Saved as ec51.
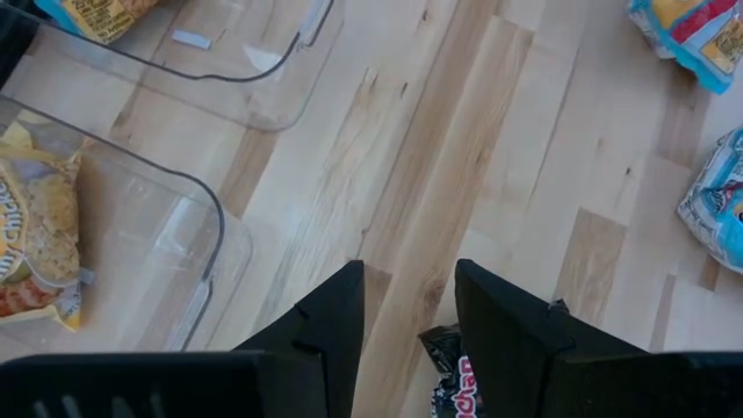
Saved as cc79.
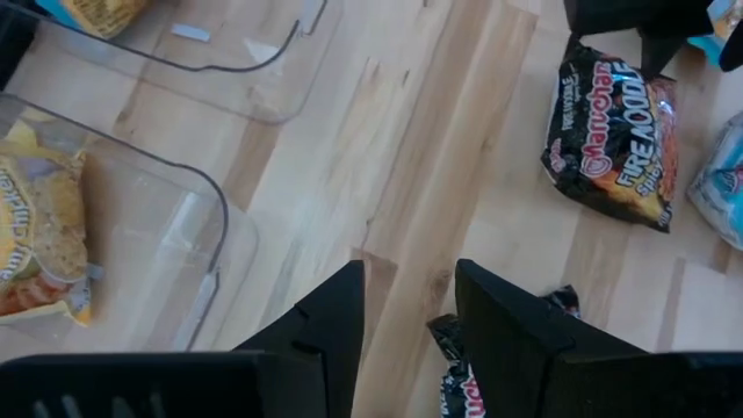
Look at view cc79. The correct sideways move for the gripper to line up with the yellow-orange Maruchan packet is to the left.
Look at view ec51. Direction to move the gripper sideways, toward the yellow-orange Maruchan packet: left.
